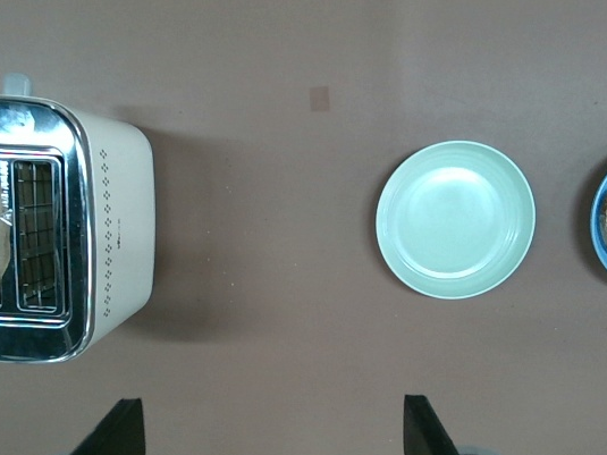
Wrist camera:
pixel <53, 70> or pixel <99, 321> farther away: Pixel <53, 70>
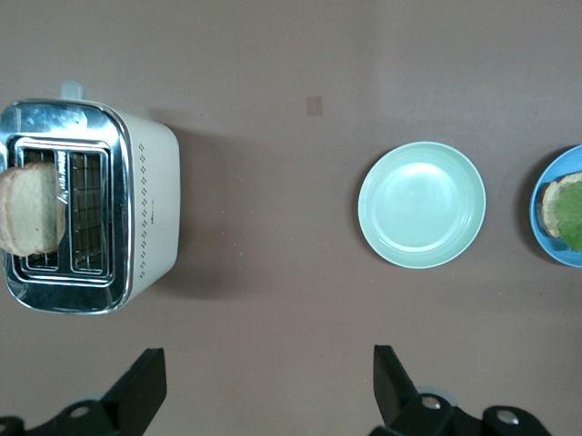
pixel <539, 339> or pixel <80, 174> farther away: Pixel <539, 339>
